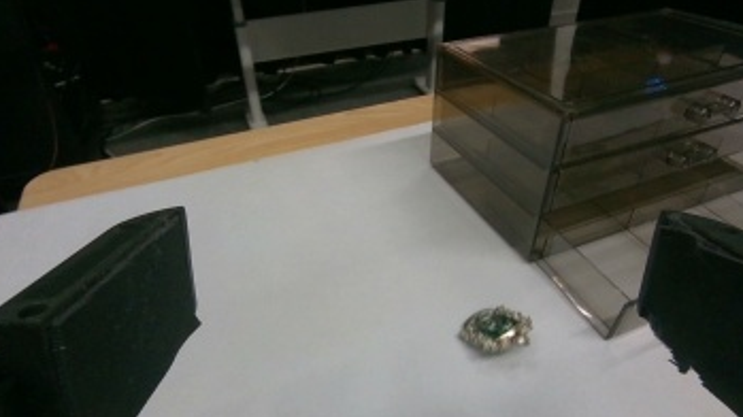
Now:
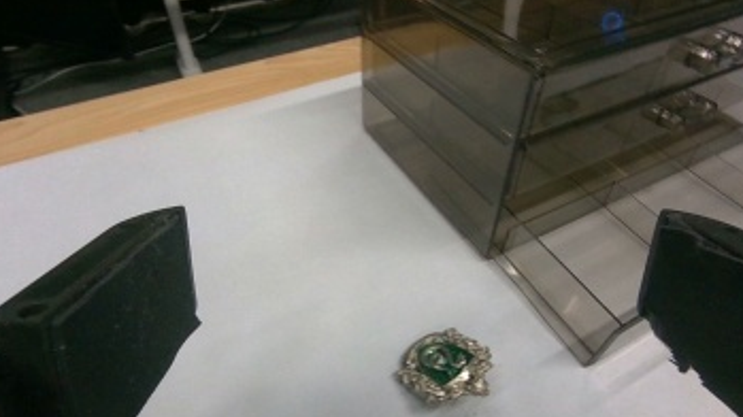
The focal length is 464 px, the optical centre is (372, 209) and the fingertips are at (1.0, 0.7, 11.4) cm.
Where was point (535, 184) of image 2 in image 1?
[568, 202]
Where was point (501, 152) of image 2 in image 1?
[541, 175]
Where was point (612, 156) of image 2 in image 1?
[631, 186]
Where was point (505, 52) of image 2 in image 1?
[544, 104]
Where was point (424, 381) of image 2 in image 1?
[481, 337]
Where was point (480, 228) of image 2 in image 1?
[524, 239]
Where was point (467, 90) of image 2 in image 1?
[517, 132]
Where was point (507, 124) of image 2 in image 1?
[545, 155]
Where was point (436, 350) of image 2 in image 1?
[489, 318]
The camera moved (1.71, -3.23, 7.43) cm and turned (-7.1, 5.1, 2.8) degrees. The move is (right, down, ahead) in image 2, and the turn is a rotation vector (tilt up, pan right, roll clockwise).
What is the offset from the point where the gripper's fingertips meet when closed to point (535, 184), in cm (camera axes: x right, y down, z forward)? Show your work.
Same point in image 1: (568, 202)
Lens distortion: small
Without the rotation = (568, 202) rotated by (7.1, -5.1, -2.8) degrees = (521, 137)
Disparity in y = 137 - 184 = -47 px
Pixels from centre = 137 - 209 = -72 px
Depth = (focal length * move down - pixels from centre * move ahead) / disparity = (464 * (-3.23) - (-72) * 7.43) / (-47) = (-1498.72 - (-534.96)) / (-47) = -963.76 / (-47) = 20.5 cm
Right of the camera = (x - centre x) * depth / focal length = (535 - 372) * 20.5 / 464 = 7.2 cm
Down from the camera = (y - centre y) * depth / focal length = (184 - 209) * 20.5 / 464 = -1.1 cm
Offset = (right, down, depth) - fingertips = (7.2, -1.1, 20.5) - (1.0, 0.7, 11.4) = (6.2, -1.8, 9.1) cm
If I closed now, would that point be between the fingertips? no
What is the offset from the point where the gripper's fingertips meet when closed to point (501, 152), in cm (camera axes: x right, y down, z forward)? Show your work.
Same point in image 1: (541, 175)
Lens distortion: small
Without the rotation = (541, 175) rotated by (7.1, -5.1, -2.8) degrees = (495, 111)
Disparity in y = 111 - 152 = -41 px
Pixels from centre = 111 - 209 = -98 px
Depth = (focal length * move down - pixels from centre * move ahead) / disparity = (464 * (-3.23) - (-98) * 7.43) / (-41) = (-1498.72 - (-728.14)) / (-41) = -770.58 / (-41) = 18.8 cm
Right of the camera = (x - centre x) * depth / focal length = (501 - 372) * 18.8 / 464 = 5.2 cm
Down from the camera = (y - centre y) * depth / focal length = (152 - 209) * 18.8 / 464 = -2.3 cm
Offset = (right, down, depth) - fingertips = (5.2, -2.3, 18.8) - (1.0, 0.7, 11.4) = (4.2, -3.0, 7.4) cm
If I closed now, would that point be between the fingertips? no
